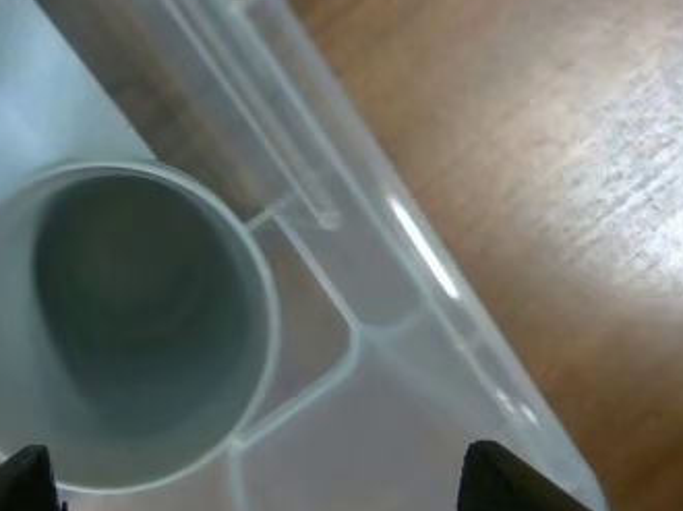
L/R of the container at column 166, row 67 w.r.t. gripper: left
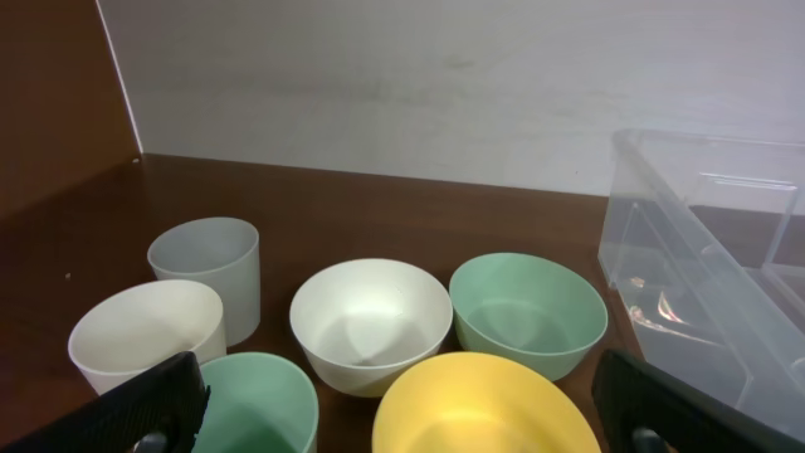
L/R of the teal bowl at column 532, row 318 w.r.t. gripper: right
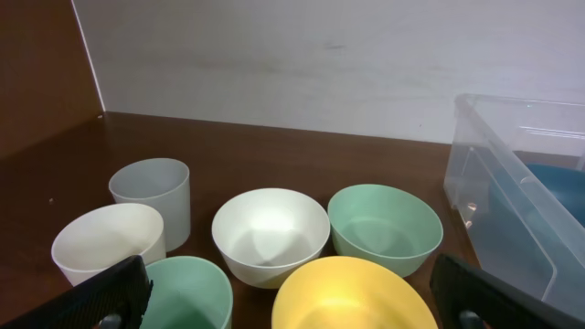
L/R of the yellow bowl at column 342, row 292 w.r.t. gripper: right
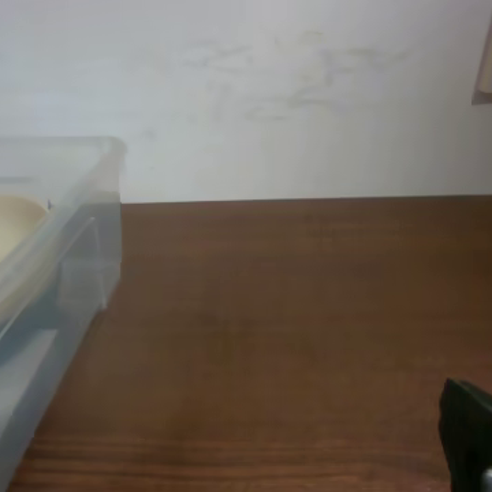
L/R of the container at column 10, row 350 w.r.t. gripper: left
